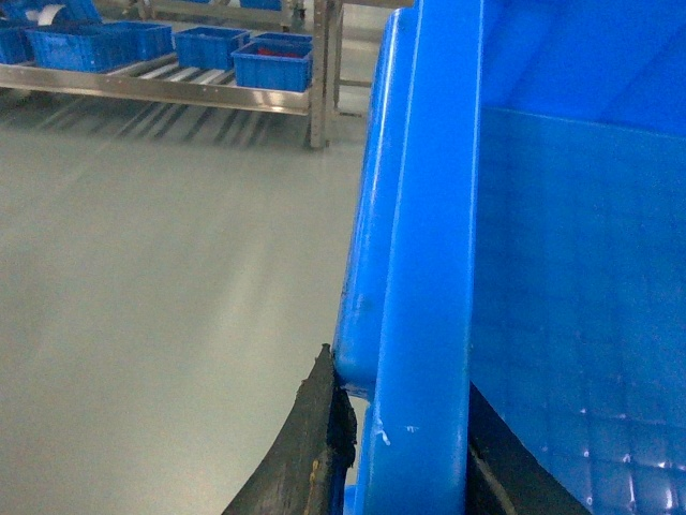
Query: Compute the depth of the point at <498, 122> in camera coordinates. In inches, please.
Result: around 11.7 inches
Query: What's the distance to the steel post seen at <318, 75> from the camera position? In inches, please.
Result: around 77.1 inches
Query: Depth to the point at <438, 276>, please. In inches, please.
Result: around 3.0 inches
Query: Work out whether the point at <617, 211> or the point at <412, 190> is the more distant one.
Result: the point at <617, 211>
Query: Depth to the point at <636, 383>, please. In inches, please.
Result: around 9.3 inches
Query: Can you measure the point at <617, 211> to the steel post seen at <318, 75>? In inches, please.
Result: around 75.1 inches
